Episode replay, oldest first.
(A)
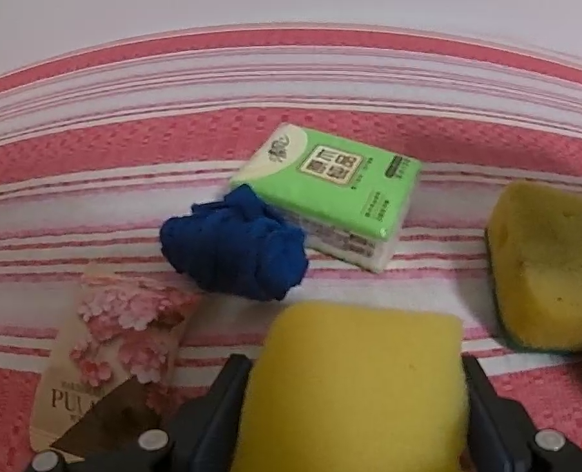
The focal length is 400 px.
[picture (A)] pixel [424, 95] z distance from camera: 243 mm
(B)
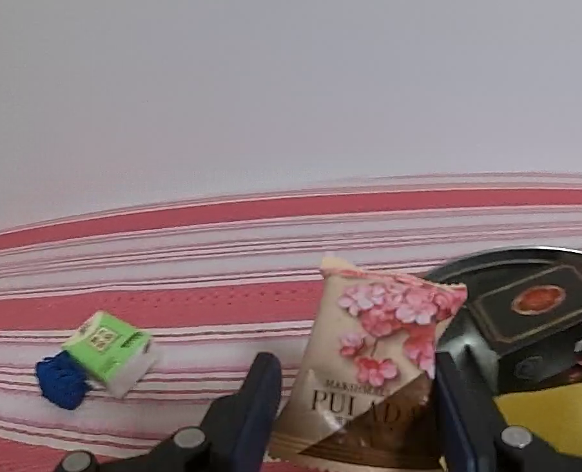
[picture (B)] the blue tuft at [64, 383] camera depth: 233 mm
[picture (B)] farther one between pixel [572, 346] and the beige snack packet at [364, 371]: pixel [572, 346]
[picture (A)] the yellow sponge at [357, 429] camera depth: 84 mm
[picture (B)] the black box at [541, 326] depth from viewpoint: 194 mm
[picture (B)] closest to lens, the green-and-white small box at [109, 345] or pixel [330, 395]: pixel [330, 395]
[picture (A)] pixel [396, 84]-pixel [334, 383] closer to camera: pixel [334, 383]
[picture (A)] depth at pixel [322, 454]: 82 mm
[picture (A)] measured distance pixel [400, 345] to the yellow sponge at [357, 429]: 26 mm
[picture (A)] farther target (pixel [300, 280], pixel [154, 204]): pixel [154, 204]
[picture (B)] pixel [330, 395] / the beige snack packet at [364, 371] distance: 12 mm
